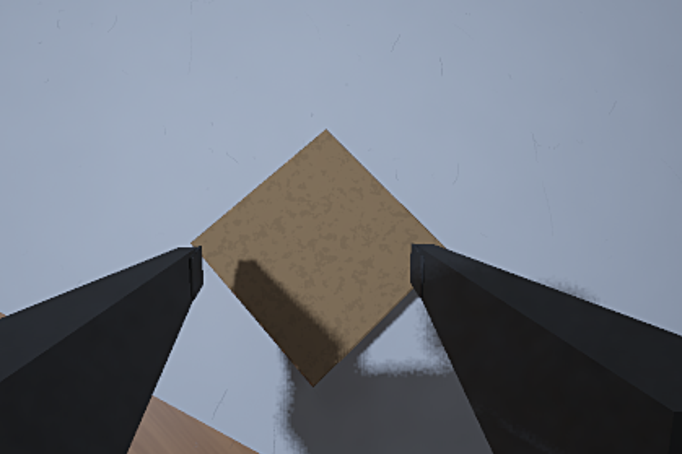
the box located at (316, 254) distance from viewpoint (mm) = 199
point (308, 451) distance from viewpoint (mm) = 207
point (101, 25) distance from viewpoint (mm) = 273
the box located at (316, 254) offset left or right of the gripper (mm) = right: 5
